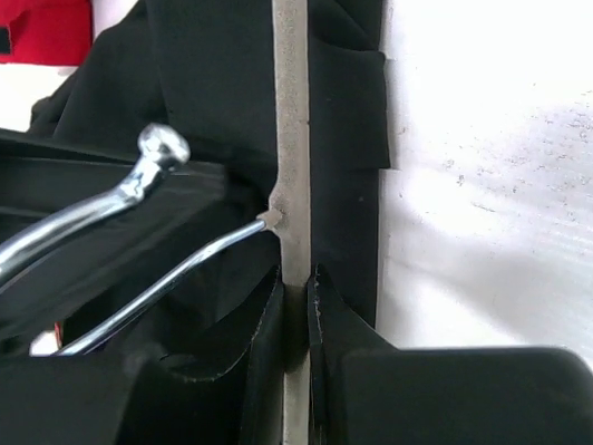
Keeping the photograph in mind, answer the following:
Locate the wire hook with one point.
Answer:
(163, 147)

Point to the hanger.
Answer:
[289, 80]

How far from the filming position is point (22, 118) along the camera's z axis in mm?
493

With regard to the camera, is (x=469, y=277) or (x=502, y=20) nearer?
(x=502, y=20)

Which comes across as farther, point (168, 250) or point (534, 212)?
point (168, 250)

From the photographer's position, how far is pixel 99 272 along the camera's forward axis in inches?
5.53

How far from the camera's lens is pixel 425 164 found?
0.153m

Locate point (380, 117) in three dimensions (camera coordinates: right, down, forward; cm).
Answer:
(3.1, -3.9, 16.1)

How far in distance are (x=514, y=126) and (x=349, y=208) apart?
0.067m

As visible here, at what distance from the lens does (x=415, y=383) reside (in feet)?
0.108

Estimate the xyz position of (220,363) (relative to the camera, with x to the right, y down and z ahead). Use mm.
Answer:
(-13, 23, 74)

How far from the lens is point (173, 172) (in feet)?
0.486

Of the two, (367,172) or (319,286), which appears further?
(367,172)

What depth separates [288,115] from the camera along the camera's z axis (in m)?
0.122

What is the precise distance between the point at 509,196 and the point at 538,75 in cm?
3.7

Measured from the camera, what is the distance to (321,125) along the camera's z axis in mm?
167

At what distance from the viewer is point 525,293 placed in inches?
5.40

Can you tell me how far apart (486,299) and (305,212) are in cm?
7.1

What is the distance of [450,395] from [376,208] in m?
0.142
